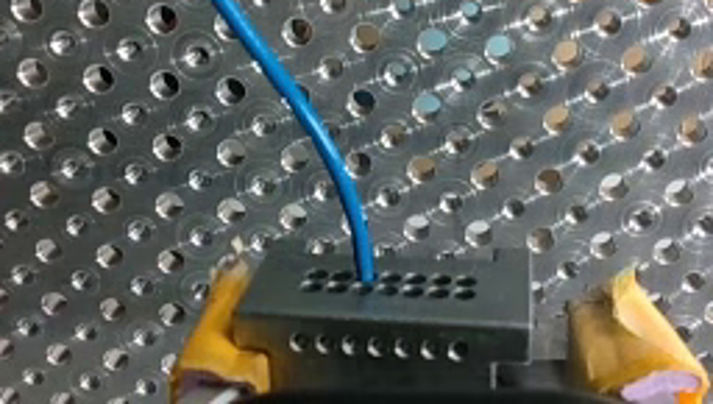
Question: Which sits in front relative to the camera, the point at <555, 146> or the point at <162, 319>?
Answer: the point at <555, 146>

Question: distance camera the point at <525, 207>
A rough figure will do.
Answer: 26 centimeters

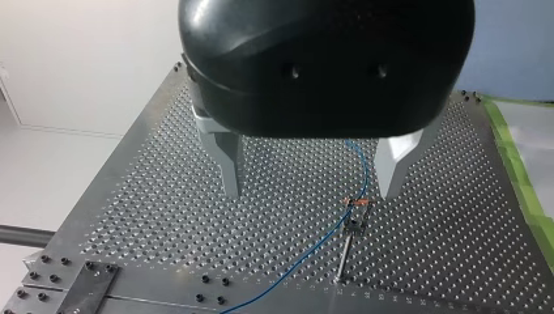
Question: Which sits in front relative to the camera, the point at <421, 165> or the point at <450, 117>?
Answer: the point at <421, 165>

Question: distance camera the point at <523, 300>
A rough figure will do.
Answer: 58 centimeters

